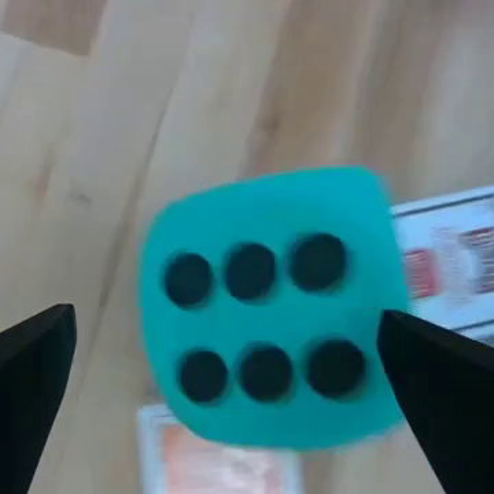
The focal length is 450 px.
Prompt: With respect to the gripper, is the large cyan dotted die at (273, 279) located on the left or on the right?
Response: right

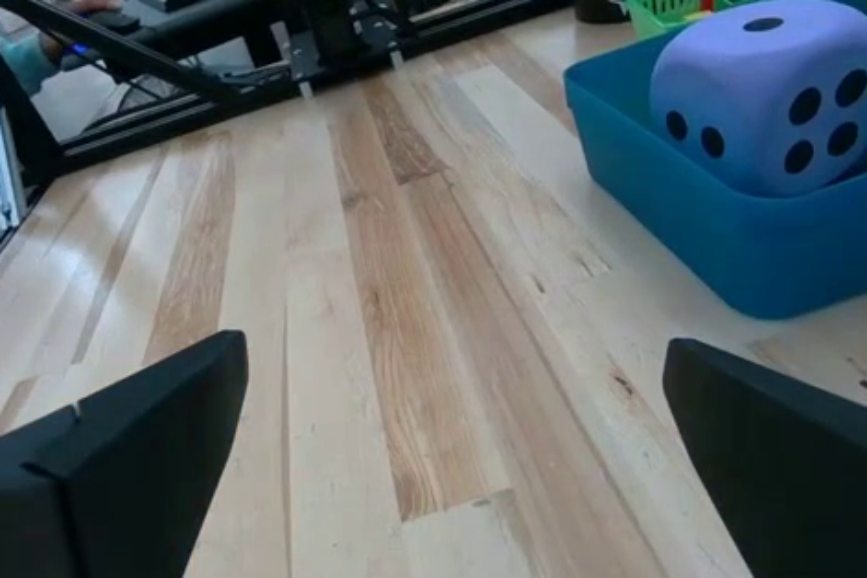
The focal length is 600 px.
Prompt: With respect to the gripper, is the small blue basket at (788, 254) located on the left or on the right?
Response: right

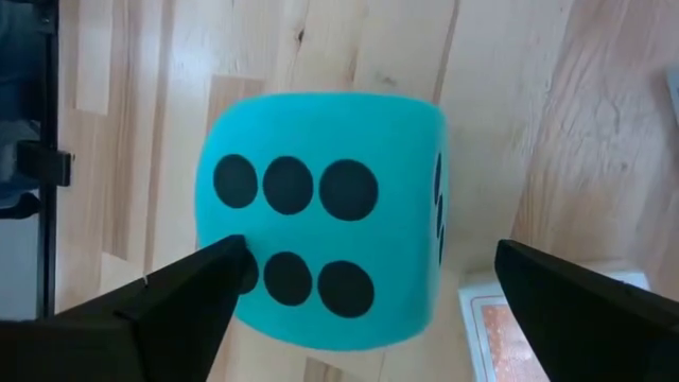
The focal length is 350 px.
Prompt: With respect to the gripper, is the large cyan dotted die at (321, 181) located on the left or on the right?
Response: left

